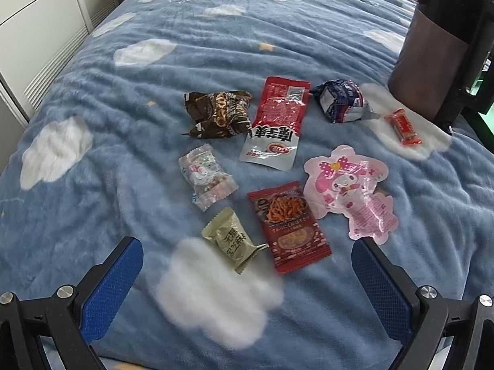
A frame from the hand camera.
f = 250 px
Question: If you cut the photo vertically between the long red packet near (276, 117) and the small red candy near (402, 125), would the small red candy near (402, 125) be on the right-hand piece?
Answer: yes

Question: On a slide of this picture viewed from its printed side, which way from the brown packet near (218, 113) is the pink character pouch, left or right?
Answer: right

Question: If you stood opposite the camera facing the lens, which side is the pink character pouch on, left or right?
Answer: left

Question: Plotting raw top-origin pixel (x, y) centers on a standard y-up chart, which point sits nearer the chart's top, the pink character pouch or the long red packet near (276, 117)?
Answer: the pink character pouch

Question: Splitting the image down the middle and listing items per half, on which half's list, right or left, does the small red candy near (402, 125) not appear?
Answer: left

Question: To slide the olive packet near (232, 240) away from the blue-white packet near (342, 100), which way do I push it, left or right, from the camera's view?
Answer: left

